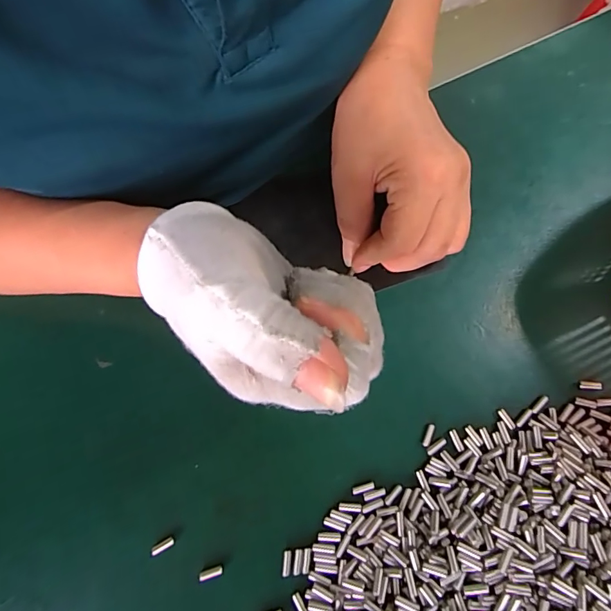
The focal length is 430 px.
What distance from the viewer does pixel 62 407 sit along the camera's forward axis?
277 millimetres

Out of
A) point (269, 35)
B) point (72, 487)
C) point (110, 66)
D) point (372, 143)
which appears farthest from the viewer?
point (72, 487)

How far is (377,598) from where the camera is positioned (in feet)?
0.77

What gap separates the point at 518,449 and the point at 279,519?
0.15 metres

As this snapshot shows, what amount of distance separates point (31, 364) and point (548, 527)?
0.33m

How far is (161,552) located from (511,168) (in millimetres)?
341

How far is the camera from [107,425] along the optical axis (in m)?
0.27

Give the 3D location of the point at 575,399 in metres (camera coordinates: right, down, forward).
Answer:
(0.169, 0.059, 0.270)

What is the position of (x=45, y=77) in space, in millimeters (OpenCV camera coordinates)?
(-92, -81, 153)

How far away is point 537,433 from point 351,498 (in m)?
0.12

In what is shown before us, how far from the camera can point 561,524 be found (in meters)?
0.24

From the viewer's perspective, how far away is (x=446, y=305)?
0.29m

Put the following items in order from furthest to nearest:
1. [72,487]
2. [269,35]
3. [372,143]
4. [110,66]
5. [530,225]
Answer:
[530,225] > [72,487] > [372,143] > [269,35] > [110,66]

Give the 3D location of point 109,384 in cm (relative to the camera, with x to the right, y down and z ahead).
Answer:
(-12.6, 5.1, 27.7)

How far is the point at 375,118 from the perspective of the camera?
9.38 inches

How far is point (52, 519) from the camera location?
0.26 m

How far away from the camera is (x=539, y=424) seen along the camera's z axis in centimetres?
26.4

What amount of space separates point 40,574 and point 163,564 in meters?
0.07

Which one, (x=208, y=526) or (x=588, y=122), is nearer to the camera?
(x=208, y=526)

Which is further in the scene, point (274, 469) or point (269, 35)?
point (274, 469)

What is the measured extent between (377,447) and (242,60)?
22.1cm

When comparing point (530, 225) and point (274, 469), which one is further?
point (530, 225)

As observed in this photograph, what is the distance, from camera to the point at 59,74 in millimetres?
155
